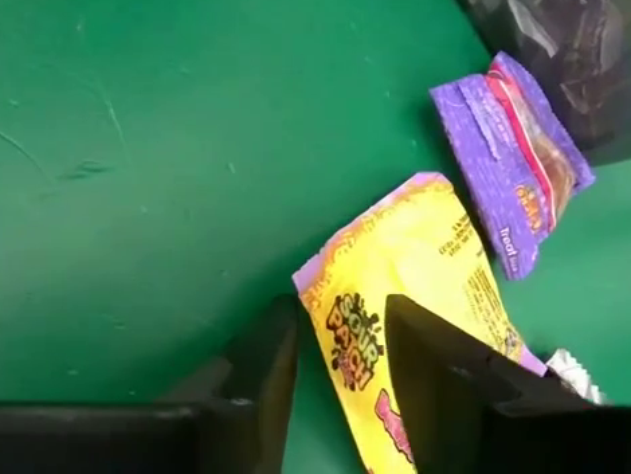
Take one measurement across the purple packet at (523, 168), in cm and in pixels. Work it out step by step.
True size ≈ 6.3 cm
Opposite edges: (480, 74), (552, 230)
Size in the image = √((552 − 480)² + (230 − 74)²) = 172 px
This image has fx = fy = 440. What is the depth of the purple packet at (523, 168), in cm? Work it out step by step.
Distance from the camera = focal length × true size ÷ size in the image = 440 × 6.3 ÷ 172 = 16.1 cm
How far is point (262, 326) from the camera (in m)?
0.08
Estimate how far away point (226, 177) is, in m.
0.11
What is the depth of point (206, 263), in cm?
10.3
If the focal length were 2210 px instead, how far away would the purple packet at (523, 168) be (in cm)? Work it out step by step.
Distance from the camera = focal length × true size ÷ size in the image = 2210 × 6.3 ÷ 172 = 80.9 cm
